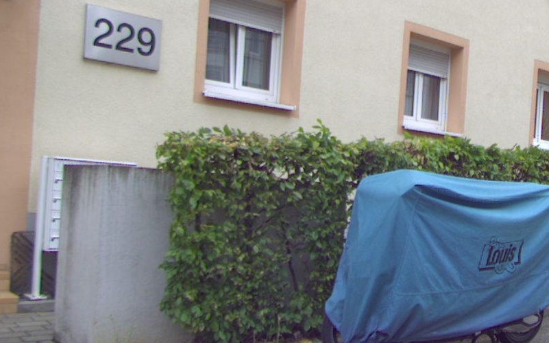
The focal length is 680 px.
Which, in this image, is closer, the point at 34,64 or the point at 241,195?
the point at 241,195

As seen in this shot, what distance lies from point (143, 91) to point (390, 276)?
377 centimetres

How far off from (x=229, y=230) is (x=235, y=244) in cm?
25

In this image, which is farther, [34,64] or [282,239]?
[34,64]

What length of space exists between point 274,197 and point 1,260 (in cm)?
297

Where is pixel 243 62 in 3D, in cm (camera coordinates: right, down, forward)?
(-35, -127, 849)

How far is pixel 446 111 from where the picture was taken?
10.0m

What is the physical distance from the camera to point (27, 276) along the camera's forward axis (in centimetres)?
657

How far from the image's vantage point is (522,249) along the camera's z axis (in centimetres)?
481

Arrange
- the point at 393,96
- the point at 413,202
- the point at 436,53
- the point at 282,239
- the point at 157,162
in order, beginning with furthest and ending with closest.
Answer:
the point at 436,53, the point at 393,96, the point at 282,239, the point at 157,162, the point at 413,202

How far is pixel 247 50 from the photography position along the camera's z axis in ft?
28.0

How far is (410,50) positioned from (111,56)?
14.6ft

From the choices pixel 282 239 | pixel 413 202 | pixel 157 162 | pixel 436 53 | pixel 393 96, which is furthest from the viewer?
pixel 436 53

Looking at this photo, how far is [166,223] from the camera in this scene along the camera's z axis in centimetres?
465

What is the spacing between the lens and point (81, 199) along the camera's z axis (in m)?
4.92

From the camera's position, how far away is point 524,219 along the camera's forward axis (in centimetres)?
474

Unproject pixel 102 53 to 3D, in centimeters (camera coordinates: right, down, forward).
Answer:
(-163, -109, 686)

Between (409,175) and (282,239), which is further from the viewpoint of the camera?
(282,239)

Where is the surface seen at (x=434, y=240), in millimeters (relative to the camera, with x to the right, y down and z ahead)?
(1069, 442, 4419)

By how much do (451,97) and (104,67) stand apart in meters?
5.25

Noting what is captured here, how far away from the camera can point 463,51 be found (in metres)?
9.83

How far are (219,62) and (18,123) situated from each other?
2.52 m

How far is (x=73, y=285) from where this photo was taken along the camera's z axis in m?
4.92
